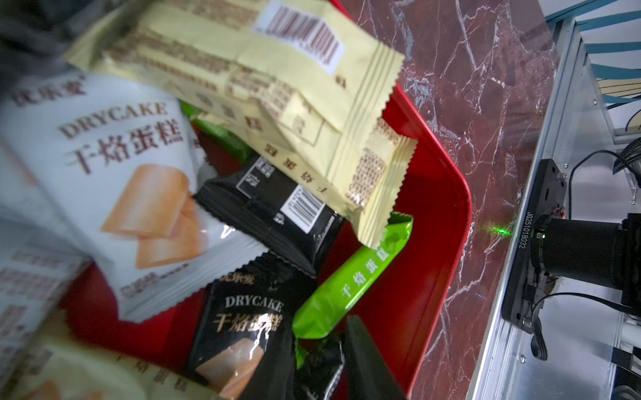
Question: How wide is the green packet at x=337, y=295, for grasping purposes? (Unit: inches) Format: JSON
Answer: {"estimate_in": 0.6}

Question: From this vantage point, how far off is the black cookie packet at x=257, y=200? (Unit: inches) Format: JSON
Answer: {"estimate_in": 3.3}

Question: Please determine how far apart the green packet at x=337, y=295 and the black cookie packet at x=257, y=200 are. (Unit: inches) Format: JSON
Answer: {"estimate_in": 1.9}

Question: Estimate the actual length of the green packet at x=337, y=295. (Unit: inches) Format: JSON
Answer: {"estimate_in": 2.9}

